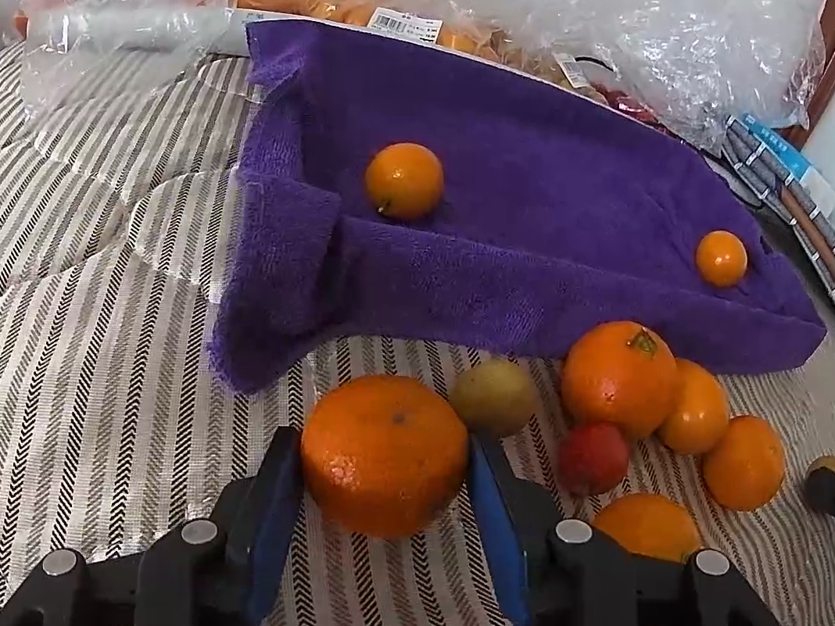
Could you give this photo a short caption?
Gripper holding an orange fruit

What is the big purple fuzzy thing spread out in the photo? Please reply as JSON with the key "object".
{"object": "towel"}

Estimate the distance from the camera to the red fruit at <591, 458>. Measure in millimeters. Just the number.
129

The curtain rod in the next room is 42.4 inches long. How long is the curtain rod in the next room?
42.4 inches

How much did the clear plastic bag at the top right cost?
I can't tell what the bag cost from this photo.

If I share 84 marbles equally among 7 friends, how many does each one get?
Each friend gets 12 marbles.

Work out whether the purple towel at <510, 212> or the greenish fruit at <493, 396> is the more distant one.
purple towel

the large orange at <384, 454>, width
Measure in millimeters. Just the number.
39

